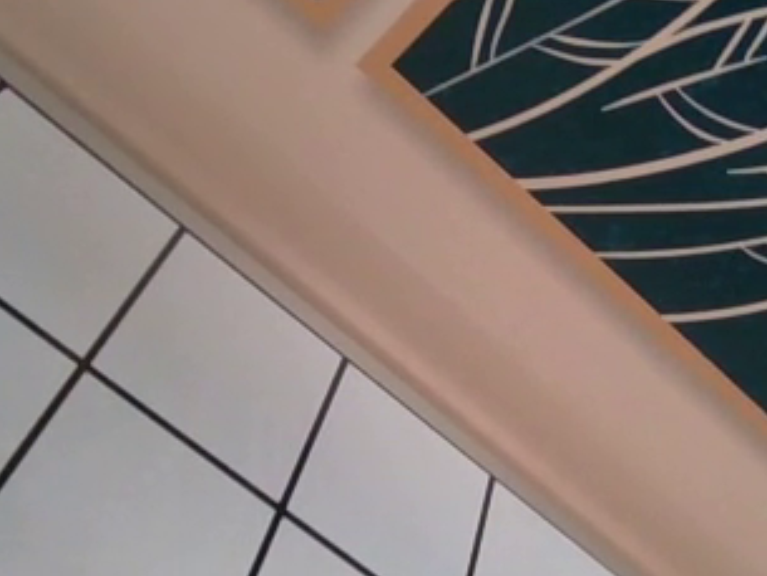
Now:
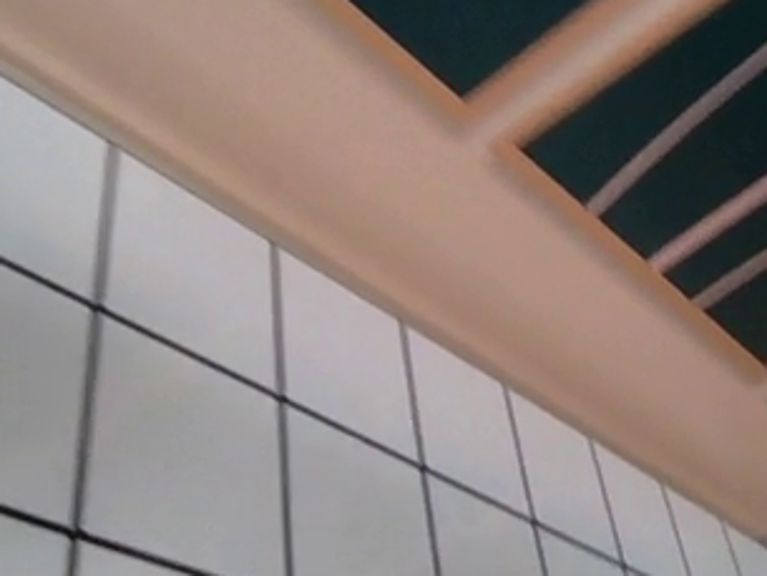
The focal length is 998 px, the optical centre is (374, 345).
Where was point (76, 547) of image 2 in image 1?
out of view
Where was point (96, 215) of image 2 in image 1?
[468, 545]
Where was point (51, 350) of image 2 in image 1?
out of view
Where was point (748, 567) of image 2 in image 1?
out of view
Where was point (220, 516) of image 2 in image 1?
out of view
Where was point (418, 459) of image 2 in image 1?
out of view
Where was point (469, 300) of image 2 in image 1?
out of view
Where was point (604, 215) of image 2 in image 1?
out of view
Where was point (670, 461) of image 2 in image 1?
out of view
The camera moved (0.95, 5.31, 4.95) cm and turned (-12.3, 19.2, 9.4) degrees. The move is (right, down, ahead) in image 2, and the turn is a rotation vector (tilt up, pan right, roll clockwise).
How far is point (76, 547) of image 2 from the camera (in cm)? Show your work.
In image 1: out of view, so can't triangulate
Depth by eye ≈ 33.5 cm
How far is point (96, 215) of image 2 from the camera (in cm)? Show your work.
In image 1: (468, 545)
Lens distortion: small
Without the rotation = (468, 545) rotated by (12.3, -19.2, -9.4) degrees = (144, 339)
Shift in y = 339 − 215 = 124 px
Pixels from centre = 339 − 345 = -6 px
Depth = (focal length × move down − pixels from centre × move ahead) ÷ shift = (998 × 5.31 − (-6) × 4.95) ÷ 124 = (5299.38 − (-29.7)) ÷ 124 = 5329.08 ÷ 124 = 43.0 cm
